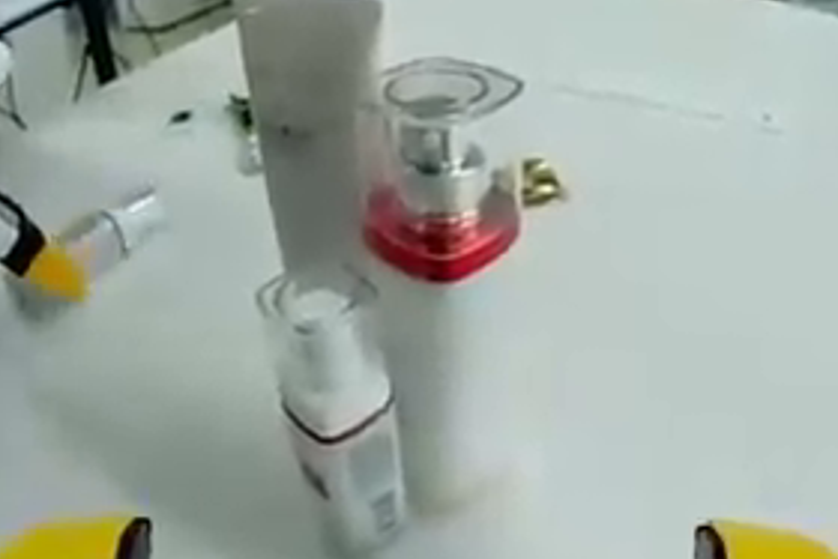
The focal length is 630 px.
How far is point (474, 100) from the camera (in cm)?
15.5
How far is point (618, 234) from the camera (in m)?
0.386
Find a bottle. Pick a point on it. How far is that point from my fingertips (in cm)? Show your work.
Where the fingertips would meet: pixel (456, 490), depth ≈ 12.8 cm
Bottle: pixel (336, 387), depth ≈ 16.8 cm
Ahead = object depth - fingertip depth = 16.8 - 12.8 = 4.0 cm
Right of the fingertips ≈ -3.0 cm
Down from the fingertips ≈ -1.4 cm
Total distance = √(ahead² + right² + down²) = √(4.0² + (-3.0)² + (-1.4)²) = 5.2 cm
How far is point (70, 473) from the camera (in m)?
0.254
